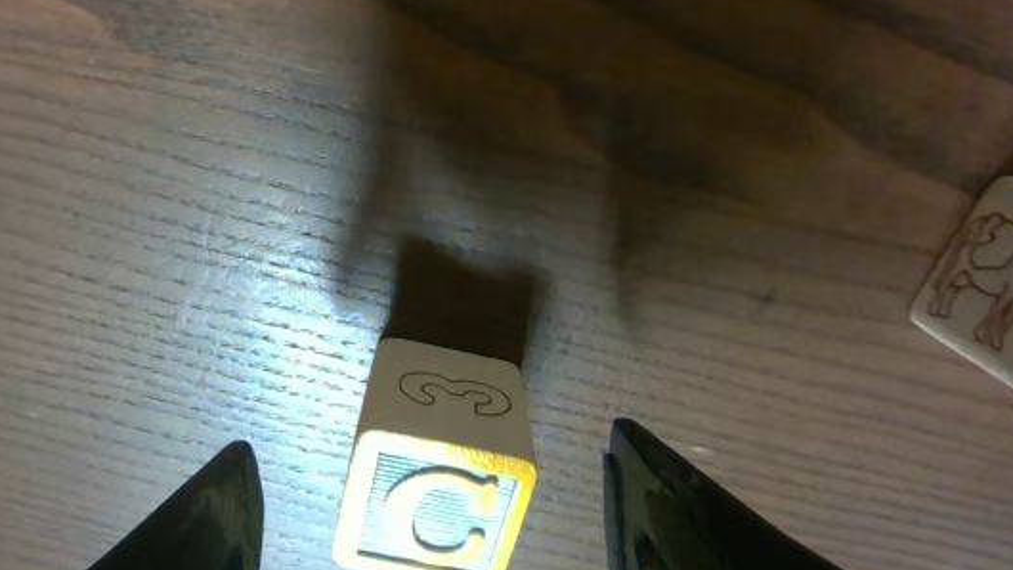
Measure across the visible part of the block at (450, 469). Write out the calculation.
True size ≈ 2.9 cm
Opposite edges: (354, 449), (534, 487)
Apparent size = sqrt((534 - 354)^2 + (487 - 449)^2) = 184 px
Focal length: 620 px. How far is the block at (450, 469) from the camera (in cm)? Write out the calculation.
Depth = focal length * true size / apparent size = 620 * 2.9 / 184 = 9.8 cm
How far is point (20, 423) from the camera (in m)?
0.139
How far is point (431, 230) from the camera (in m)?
0.117
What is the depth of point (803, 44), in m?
0.102
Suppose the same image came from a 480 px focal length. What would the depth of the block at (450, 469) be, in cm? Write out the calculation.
Depth = focal length * true size / apparent size = 480 * 2.9 / 184 = 7.6 cm
